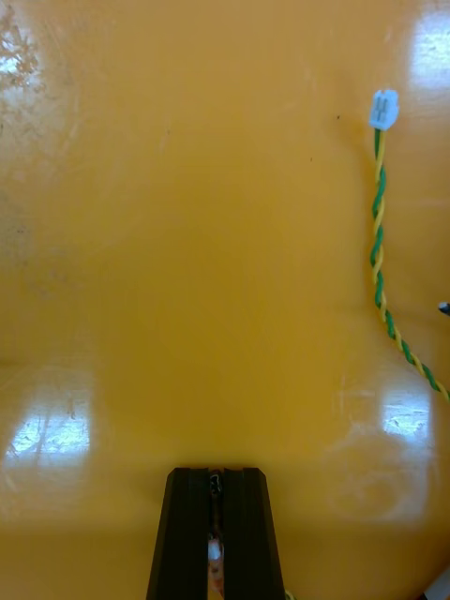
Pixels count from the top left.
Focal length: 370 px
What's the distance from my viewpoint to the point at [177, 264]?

Approx. 8.2 cm.

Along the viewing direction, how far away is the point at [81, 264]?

Approx. 8.2 cm.

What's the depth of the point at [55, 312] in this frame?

Approx. 8.6 cm.

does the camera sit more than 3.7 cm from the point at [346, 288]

Yes.

